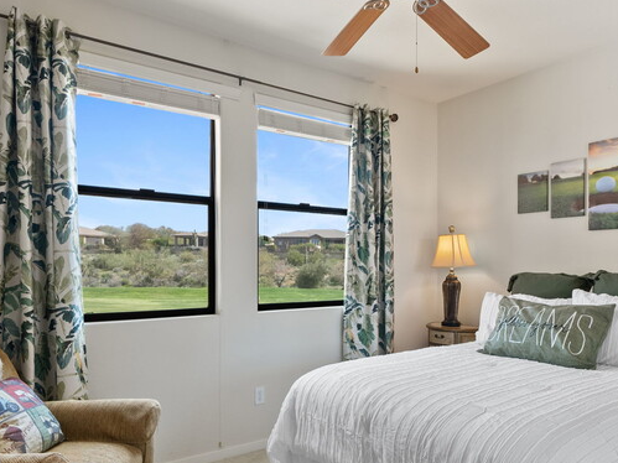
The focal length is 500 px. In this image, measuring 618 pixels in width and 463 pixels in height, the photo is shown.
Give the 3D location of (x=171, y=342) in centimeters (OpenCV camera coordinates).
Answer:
(-82, 68, 311)

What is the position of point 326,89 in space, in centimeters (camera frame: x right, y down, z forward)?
(15, -105, 383)

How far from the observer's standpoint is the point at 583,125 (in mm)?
3281

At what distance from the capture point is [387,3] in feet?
7.06

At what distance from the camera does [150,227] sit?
10.7 feet

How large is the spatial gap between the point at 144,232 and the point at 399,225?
200 cm

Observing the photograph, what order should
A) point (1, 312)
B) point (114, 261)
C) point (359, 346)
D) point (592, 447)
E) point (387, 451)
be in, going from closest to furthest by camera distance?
point (592, 447) → point (387, 451) → point (1, 312) → point (114, 261) → point (359, 346)

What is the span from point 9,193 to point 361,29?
1912 mm

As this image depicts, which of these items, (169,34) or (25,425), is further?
(169,34)

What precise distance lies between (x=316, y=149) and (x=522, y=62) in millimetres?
1621

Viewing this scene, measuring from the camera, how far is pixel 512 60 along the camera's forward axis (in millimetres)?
3461

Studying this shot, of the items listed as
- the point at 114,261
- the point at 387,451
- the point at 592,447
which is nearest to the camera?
the point at 592,447

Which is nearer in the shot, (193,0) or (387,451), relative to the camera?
(387,451)

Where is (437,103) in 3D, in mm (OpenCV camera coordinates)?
(1175, -1142, 4477)

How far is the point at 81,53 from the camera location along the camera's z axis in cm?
297

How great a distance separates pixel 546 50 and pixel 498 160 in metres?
0.88

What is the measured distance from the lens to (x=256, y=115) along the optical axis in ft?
11.5

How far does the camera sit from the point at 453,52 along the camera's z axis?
11.2ft

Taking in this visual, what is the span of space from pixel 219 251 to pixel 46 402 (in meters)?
1.29

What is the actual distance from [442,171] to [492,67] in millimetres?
1039

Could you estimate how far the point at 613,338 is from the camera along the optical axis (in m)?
2.34

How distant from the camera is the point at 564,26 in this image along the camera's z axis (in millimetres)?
2948

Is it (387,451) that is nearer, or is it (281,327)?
(387,451)
